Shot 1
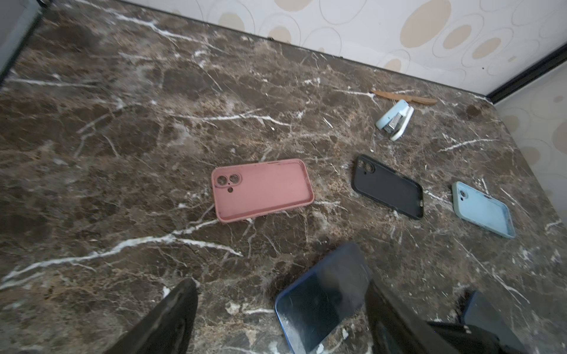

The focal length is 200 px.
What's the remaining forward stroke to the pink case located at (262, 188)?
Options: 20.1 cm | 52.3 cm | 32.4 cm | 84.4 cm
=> 20.1 cm
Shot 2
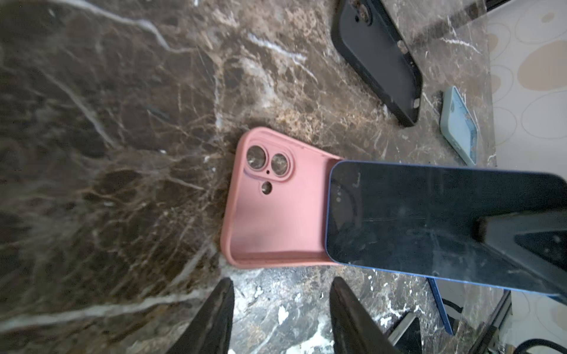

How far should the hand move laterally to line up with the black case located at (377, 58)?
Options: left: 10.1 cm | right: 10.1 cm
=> right: 10.1 cm
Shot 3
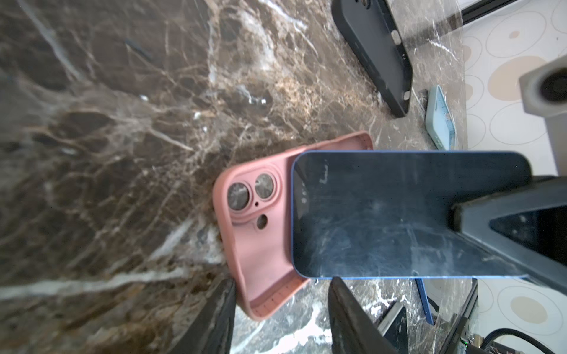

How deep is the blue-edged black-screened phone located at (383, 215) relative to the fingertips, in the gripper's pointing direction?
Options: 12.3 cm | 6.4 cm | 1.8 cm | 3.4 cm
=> 3.4 cm
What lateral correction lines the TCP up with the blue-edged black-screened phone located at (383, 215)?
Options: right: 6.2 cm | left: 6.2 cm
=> right: 6.2 cm
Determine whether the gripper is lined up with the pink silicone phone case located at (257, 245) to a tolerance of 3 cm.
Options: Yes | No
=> Yes
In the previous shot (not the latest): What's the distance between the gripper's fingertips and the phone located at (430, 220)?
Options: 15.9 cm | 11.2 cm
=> 11.2 cm
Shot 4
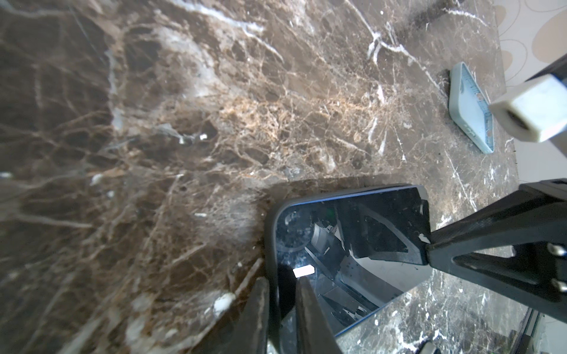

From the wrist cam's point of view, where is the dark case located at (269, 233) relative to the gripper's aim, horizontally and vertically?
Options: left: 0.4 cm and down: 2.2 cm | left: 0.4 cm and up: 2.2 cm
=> left: 0.4 cm and up: 2.2 cm
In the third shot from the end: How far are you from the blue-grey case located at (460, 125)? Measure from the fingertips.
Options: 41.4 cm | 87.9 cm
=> 41.4 cm
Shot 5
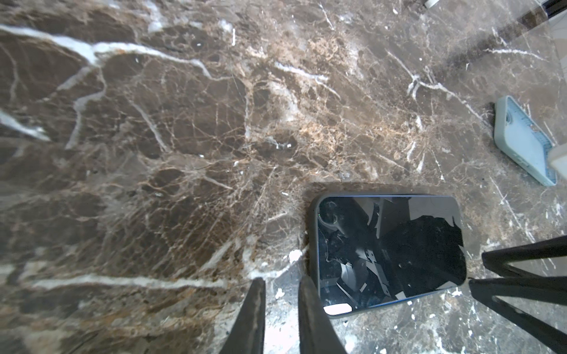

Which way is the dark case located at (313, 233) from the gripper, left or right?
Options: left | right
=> right
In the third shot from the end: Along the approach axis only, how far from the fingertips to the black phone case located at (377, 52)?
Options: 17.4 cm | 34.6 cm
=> 17.4 cm
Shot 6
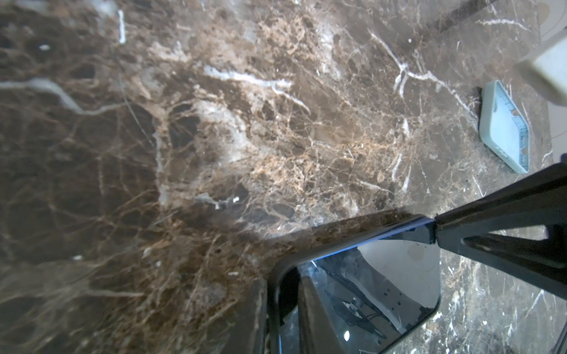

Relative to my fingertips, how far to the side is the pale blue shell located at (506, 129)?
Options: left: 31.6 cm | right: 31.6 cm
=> right: 31.6 cm
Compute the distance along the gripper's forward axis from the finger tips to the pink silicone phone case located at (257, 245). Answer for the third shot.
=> 1.8 cm
